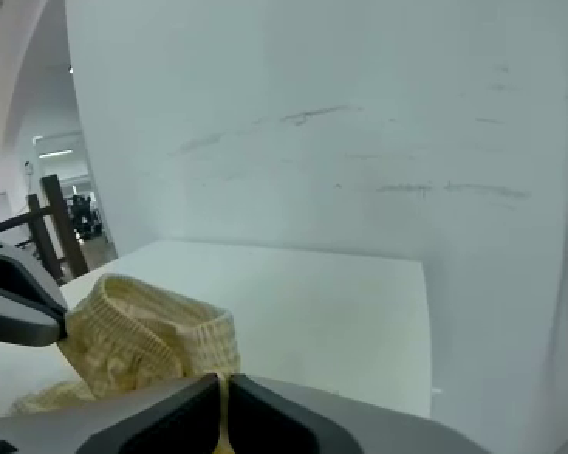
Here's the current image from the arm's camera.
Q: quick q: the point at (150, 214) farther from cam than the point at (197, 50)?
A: Yes
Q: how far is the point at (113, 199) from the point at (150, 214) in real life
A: 27.6 cm
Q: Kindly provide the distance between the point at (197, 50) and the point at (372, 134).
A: 48.0 cm
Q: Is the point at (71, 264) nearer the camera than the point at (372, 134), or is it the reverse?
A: The point at (372, 134)
